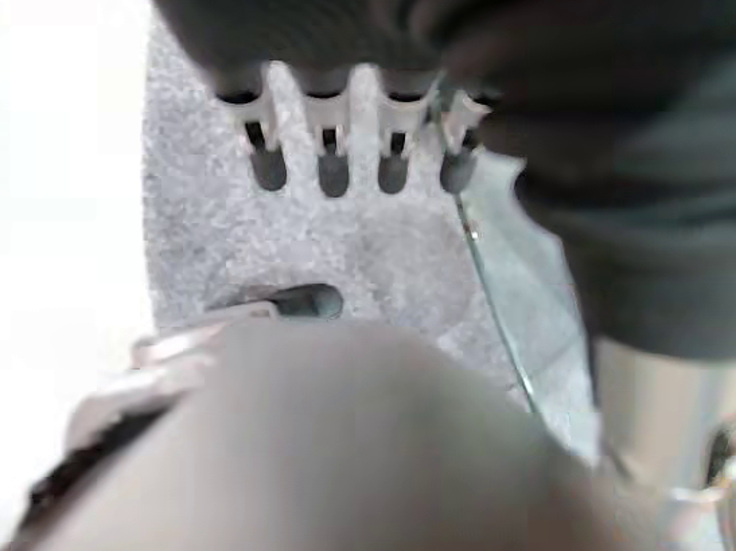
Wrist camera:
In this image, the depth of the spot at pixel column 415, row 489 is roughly twelve centimetres.
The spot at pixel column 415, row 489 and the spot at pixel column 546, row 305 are sixty-nine centimetres apart.
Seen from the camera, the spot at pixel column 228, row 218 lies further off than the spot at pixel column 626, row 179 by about sixty-three centimetres.
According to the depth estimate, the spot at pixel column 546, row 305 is seventy-four centimetres from the camera.
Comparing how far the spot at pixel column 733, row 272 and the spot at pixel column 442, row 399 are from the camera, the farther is the spot at pixel column 442, row 399.
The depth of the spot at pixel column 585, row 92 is four centimetres.
